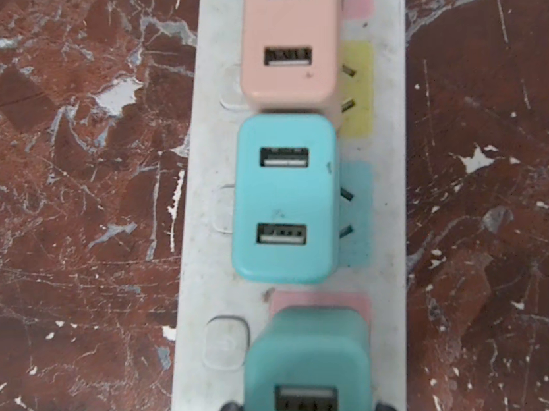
(1) Suppose the long white plastic power strip and the teal plug at (x=308, y=363) were aligned directly in front of the lens, one behind the other. Which would be hidden, the long white plastic power strip or the teal plug at (x=308, y=363)?
Solution: the long white plastic power strip
(2) If you rotated the image a half turn, which side of the long white plastic power strip would the teal plug at (x=308, y=363) be on, right or left?
Solution: left
(3) If you cut the photo vertically between the teal plug at (x=308, y=363) and the long white plastic power strip, would the long white plastic power strip be on the left-hand piece?
Solution: yes
